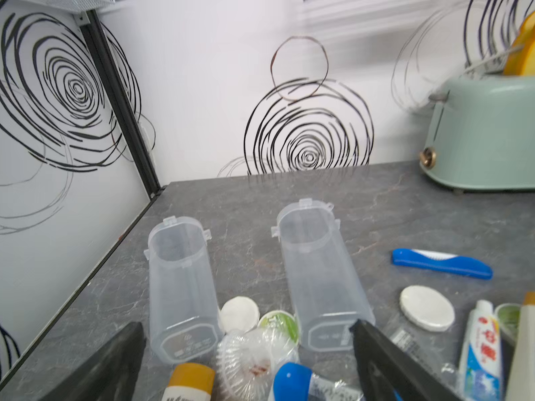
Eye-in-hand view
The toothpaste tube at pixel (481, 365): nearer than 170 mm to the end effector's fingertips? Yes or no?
No.
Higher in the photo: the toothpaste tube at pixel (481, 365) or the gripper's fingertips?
The gripper's fingertips.
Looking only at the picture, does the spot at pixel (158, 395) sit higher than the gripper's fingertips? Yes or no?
No.
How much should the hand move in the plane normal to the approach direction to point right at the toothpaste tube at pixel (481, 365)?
195 mm to the right, 108 mm down.
